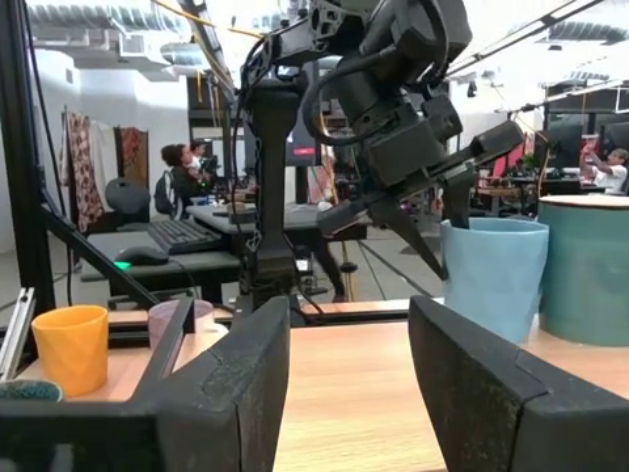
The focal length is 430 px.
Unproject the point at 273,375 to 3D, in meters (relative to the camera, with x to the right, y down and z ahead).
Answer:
(-0.008, 0.026, 0.079)

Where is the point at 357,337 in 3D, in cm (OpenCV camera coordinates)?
(3.8, 9.1, 37.8)

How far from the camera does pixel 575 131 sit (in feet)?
13.453

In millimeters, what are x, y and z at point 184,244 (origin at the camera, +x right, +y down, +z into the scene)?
(-333, 22, 1081)

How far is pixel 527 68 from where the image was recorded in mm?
4491

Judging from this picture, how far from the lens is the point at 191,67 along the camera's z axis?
4620 millimetres

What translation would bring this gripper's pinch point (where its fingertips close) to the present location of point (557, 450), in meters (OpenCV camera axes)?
(0.020, 0.008, -0.056)

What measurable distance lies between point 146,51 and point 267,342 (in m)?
5.098

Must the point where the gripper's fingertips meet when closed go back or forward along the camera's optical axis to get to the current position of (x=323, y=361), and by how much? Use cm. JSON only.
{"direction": "forward", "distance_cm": 22.5}

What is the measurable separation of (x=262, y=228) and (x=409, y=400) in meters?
0.439

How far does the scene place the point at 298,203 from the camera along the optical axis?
1440 mm

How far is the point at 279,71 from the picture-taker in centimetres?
60.8

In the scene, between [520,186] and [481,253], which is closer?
[481,253]

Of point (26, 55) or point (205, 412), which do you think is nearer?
point (205, 412)

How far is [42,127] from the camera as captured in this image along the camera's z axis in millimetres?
720

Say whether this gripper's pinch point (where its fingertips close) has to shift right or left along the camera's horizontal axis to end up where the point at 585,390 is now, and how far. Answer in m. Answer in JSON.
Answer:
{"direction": "right", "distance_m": 0.029}

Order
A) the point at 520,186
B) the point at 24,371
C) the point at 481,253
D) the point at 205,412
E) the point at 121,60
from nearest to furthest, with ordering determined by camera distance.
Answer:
1. the point at 205,412
2. the point at 481,253
3. the point at 24,371
4. the point at 520,186
5. the point at 121,60

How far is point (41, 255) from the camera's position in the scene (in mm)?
655

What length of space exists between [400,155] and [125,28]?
4.685 m

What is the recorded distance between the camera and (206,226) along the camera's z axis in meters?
1.268

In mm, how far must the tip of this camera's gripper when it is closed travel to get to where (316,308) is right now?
691

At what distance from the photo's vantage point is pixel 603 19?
13.115 ft

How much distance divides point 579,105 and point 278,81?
195.40 inches

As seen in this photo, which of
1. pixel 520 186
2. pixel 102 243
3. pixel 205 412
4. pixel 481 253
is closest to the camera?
pixel 205 412

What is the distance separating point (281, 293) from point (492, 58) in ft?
15.414

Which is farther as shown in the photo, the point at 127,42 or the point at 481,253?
the point at 127,42

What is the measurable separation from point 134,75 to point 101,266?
4624mm
